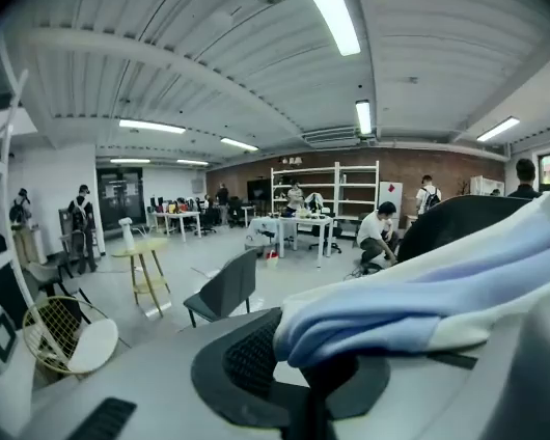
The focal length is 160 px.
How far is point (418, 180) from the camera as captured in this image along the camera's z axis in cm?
321.0

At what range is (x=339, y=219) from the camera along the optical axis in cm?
406.4

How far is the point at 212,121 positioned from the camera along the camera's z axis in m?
3.271

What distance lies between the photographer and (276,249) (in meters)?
3.141

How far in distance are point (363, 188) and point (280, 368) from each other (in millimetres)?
4365

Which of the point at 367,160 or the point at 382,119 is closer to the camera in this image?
the point at 382,119

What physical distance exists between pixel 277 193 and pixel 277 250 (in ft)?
8.227

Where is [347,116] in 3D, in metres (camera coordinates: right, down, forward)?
(1.548, -2.328, 2.954)

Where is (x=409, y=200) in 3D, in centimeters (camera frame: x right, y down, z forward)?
(360.9, -59.7, 338.9)

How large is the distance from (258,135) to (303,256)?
3598mm

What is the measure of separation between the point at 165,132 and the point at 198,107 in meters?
1.487

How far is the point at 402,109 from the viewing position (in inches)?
84.80

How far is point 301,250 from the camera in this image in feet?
10.606

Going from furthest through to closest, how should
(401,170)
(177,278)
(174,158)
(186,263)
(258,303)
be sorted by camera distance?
(174,158)
(401,170)
(186,263)
(177,278)
(258,303)

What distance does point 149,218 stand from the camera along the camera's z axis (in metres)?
5.334

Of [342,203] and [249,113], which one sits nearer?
[249,113]

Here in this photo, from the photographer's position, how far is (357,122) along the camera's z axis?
314.5cm

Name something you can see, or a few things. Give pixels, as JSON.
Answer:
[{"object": "folded cloth", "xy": [422, 294]}]
